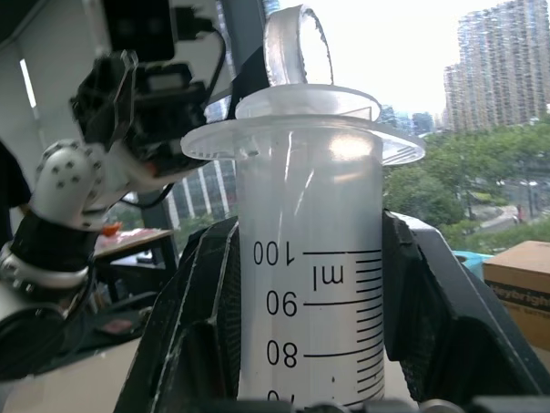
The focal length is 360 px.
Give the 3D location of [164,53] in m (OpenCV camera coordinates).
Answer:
(-0.069, -0.096, 0.223)

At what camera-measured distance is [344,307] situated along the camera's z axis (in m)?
0.075

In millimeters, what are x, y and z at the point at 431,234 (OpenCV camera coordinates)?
(33, 6, 76)

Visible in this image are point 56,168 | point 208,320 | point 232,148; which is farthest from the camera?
point 56,168

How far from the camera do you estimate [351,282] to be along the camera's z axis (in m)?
0.076

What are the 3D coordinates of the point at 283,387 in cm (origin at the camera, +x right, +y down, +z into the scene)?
(0.2, 3.9, 7.6)

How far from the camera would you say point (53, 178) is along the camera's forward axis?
253 millimetres

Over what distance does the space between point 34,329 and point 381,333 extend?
0.276 metres

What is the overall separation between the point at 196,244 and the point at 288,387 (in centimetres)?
3.7

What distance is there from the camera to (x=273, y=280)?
0.253 ft

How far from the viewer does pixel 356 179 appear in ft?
0.257

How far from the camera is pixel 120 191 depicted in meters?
0.272

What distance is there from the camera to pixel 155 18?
0.213m

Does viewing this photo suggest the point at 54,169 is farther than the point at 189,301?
Yes

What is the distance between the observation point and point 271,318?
3.04 inches

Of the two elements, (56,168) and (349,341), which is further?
(56,168)

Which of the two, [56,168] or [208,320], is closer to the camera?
[208,320]

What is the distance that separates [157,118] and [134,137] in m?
0.017

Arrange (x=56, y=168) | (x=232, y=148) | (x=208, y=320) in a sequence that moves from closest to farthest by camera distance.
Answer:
(x=208, y=320) → (x=232, y=148) → (x=56, y=168)

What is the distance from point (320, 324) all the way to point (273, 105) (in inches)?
1.95

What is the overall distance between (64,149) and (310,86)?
237 millimetres

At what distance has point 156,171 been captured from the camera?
222 millimetres
